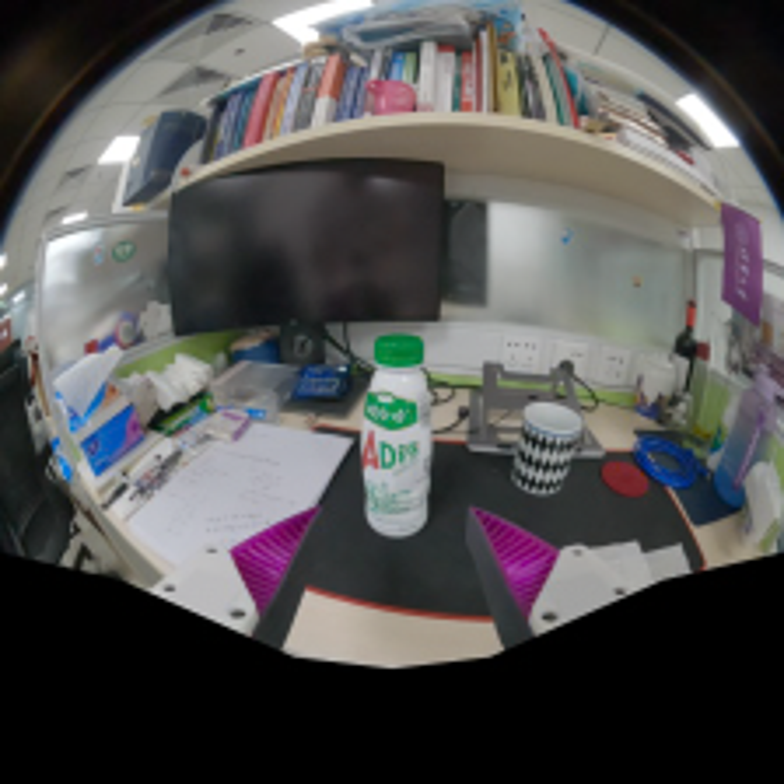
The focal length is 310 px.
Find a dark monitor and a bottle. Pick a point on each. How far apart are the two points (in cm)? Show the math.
Dark monitor: pixel (309, 253), depth ~ 50.2 cm
Bottle: pixel (397, 439), depth ~ 24.1 cm
Gap across the image ~ 32.6 cm
Depth gap = 50.2 - 24.1 = 26.1 cm
Distance = sqrt(gap across the image**2 + depth gap**2) = sqrt(32.6**2 + 26.1**2) = 41.8 cm
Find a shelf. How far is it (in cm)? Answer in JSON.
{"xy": [421, 145], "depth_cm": 37.0}
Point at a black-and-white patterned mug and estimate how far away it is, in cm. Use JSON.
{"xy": [547, 446], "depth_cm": 31.5}
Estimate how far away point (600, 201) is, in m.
0.441
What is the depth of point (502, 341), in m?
0.607
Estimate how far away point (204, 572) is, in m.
0.070
